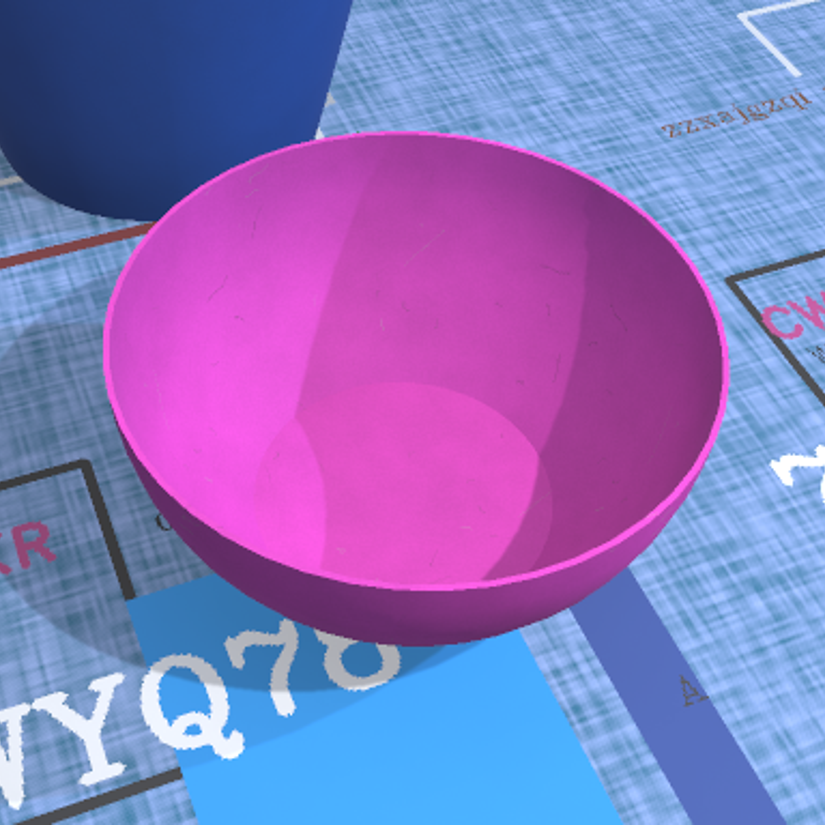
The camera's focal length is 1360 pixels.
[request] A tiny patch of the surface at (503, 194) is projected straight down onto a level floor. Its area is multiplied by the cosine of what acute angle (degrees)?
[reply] ~80 degrees
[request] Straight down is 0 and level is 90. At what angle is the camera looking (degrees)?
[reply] ~40 degrees
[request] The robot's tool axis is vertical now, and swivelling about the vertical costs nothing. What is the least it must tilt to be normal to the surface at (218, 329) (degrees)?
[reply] ~61 degrees
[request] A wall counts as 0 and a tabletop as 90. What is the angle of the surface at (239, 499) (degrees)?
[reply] ~43 degrees
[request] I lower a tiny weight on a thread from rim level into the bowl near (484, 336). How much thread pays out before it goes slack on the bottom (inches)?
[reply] ~2.7 inches
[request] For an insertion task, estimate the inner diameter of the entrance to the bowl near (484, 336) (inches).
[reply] ~5.9 inches
